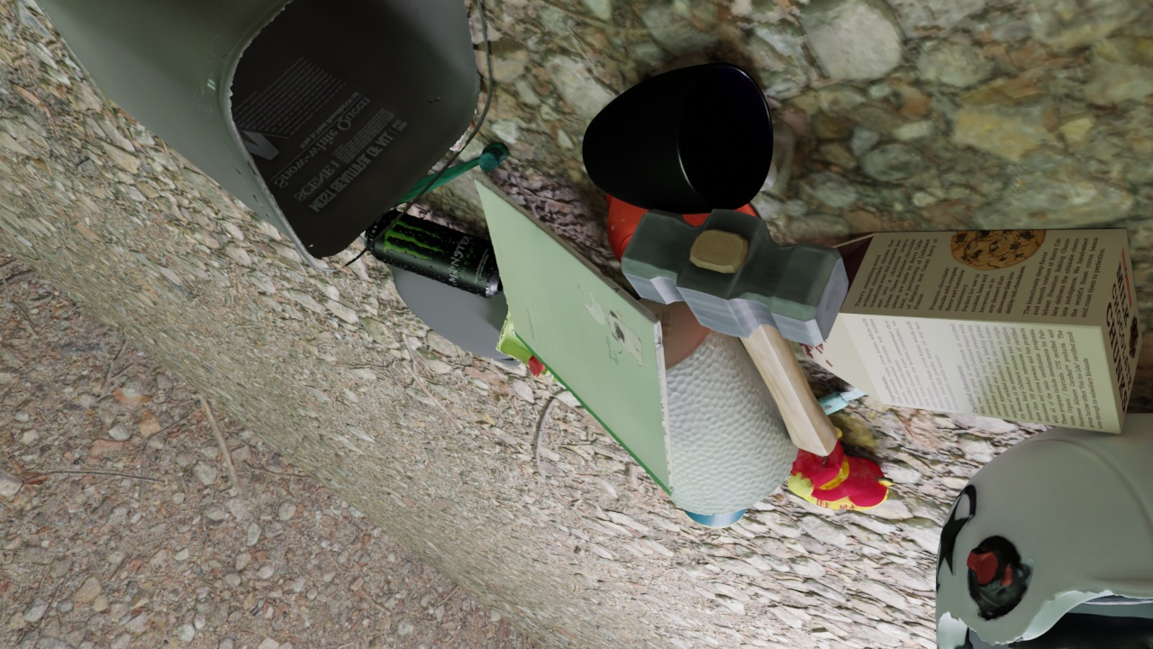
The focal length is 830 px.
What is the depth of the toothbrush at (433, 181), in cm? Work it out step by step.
Edges: (396, 203), (508, 148)
Actual size across the line of sight: about 11.0 cm
Size in the image = sqrt((508 - 396)^2 + (203 - 148)^2) = 125 px
Depth = focal length * actual size / size in the image = 830 * 11.0 / 125 = 73.0 cm
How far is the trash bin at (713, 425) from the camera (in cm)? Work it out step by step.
Edges: (686, 308), (709, 519)
Actual size across the line of sight: about 18.3 cm
Size in the image = sqrt((709 - 686)^2 + (519 - 308)^2) = 212 px
Depth = focal length * actual size / size in the image = 830 * 18.3 / 212 = 71.6 cm
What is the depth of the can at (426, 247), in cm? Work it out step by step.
Edges: (365, 232), (499, 277)
Actual size across the line of sight: about 13.6 cm
Size in the image = sqrt((499 - 365)^2 + (277 - 232)^2) = 141 px
Depth = focal length * actual size / size in the image = 830 * 13.6 / 141 = 80.1 cm
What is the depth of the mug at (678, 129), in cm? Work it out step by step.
Edges: (582, 139), (773, 138)
Actual size across the line of sight: about 11.9 cm
Size in the image = sqrt((773 - 582)^2 + (139 - 138)^2) = 191 px
Depth = focal length * actual size / size in the image = 830 * 11.9 / 191 = 51.7 cm
